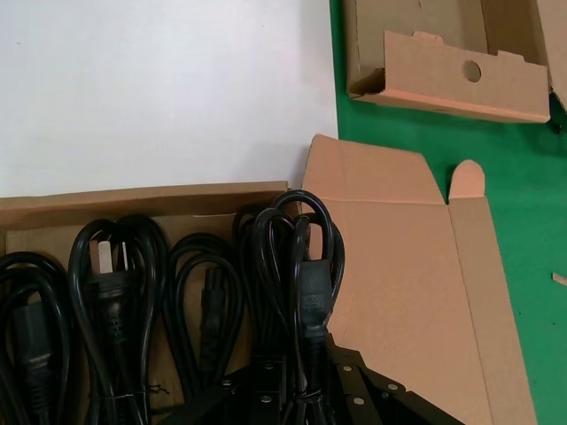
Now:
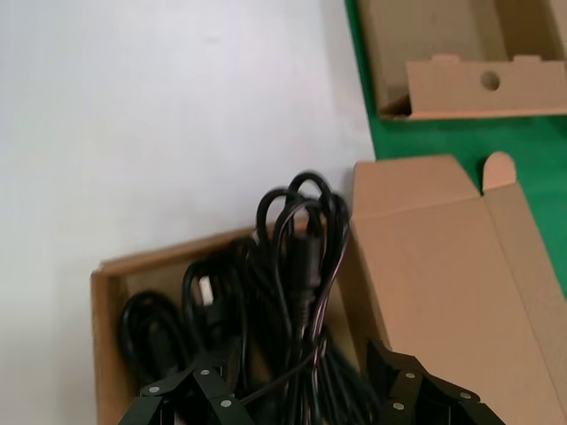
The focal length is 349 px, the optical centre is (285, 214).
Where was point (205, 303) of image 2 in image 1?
[102, 271]
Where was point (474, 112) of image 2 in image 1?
[451, 102]
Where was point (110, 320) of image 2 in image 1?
out of view
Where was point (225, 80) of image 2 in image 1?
[177, 20]
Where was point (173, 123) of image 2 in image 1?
[104, 57]
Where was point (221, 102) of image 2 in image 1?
[168, 44]
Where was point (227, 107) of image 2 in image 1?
[174, 51]
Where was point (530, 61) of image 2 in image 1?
[513, 59]
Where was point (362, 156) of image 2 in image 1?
[324, 131]
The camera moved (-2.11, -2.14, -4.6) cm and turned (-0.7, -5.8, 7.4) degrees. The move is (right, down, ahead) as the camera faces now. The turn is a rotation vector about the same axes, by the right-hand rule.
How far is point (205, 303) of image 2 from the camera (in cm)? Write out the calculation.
Same point in image 1: (102, 271)
Lens distortion: small
Corrected for the turn = (102, 271) rotated by (0.7, 5.8, -7.4) degrees = (153, 284)
Disparity in x = 153 − 205 = -52 px
Pixels from centre = 153 − 285 = -132 px
Depth = (focal length × move right − pixels from centre × move ahead) / disparity = (349 × (-2.11) − (-132) × (-4.6)) / (-52) = (-736.39 − 607.2) / (-52) = -1343.59 / (-52) = 25.8 cm
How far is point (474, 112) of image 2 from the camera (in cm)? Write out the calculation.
Same point in image 1: (451, 102)
Lens distortion: small
Corrected for the turn = (451, 102) rotated by (0.7, 5.8, -7.4) degrees = (480, 67)
Disparity in y = 67 − 112 = -45 px
Pixels from centre = 67 − 214 = -147 px
Depth = (focal length × move down − pixels from centre × move ahead) / disparity = (349 × (-2.14) − (-147) × (-4.6)) / (-45) = (-746.86 − 676.2) / (-45) = -1423.06 / (-45) = 31.6 cm
